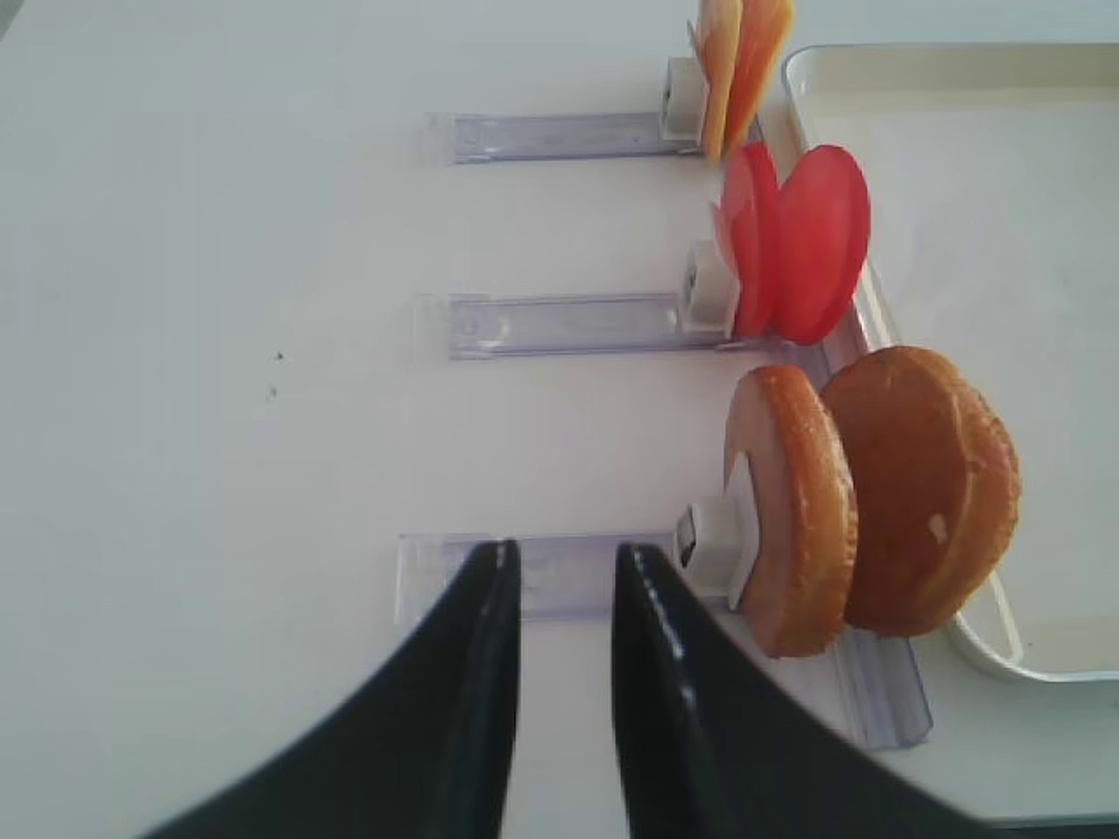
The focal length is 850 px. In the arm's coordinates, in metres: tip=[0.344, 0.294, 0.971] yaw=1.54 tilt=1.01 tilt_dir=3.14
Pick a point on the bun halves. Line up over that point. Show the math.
Bun halves: at (875, 499)
Going straight down, the gripper lands at: (586, 831)
Offset right in the image ≈ 0.098 m
Offset up in the image ≈ 0.088 m
Image right, in the arm's axes = (cos(yaw), sin(yaw)) = (cos(1.54), sin(1.54)) = (0.031, 1.000)
Image up, in the arm's axes = (-sin(yaw), cos(yaw)) = (-1.000, 0.031)
Move = offset right · image right + offset up · image up = 0.098 · (0.031, 1.000) + 0.088 · (-1.000, 0.031) = (-0.085, 0.101) m
Goal = tip + move = (0.344, 0.294) + (-0.085, 0.101) = (0.259, 0.395) m
Length of the move = √((-0.085)² + 0.101²) = 0.132 m
Lined up before moving (within 0.02 m)? 0.132 ≥ 0.02, so no
